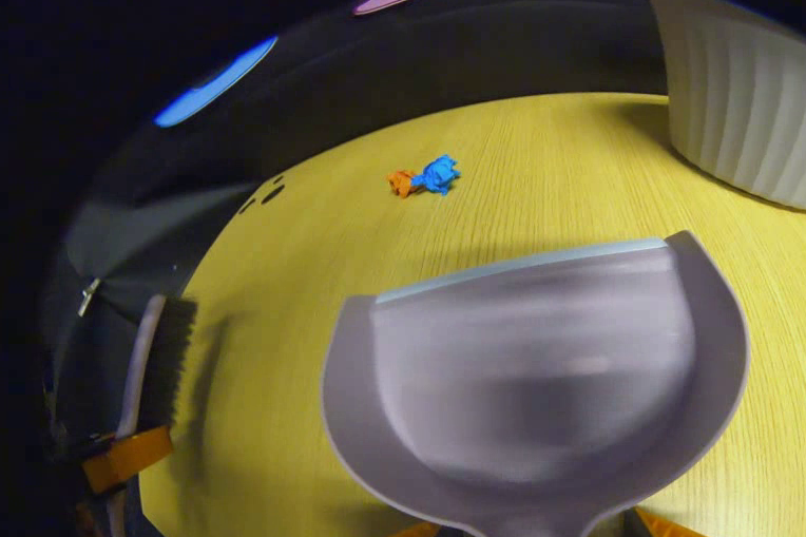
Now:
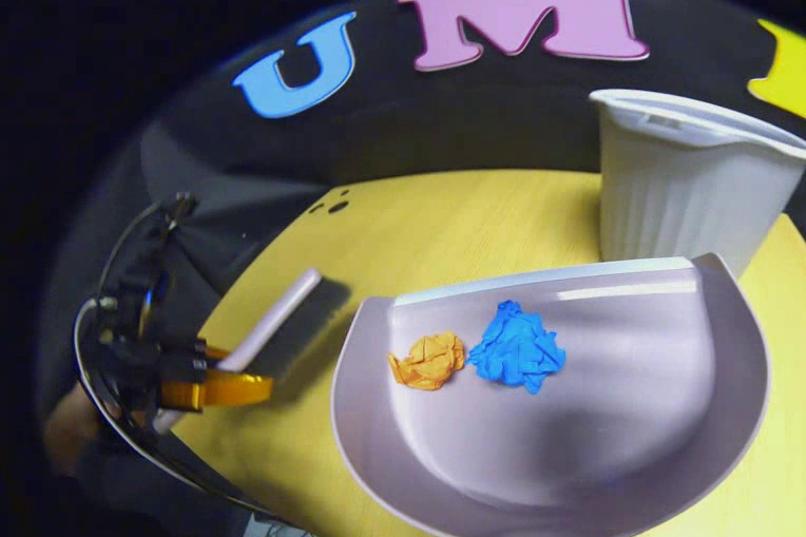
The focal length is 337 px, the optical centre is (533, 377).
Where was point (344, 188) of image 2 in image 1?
[281, 174]
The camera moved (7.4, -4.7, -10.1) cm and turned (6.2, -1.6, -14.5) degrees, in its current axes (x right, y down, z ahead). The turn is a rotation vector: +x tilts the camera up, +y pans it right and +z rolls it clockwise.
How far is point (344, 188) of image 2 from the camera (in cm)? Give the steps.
In image 1: (281, 174)
Lens distortion: too large to triangulate
Depth: about 59.5 cm
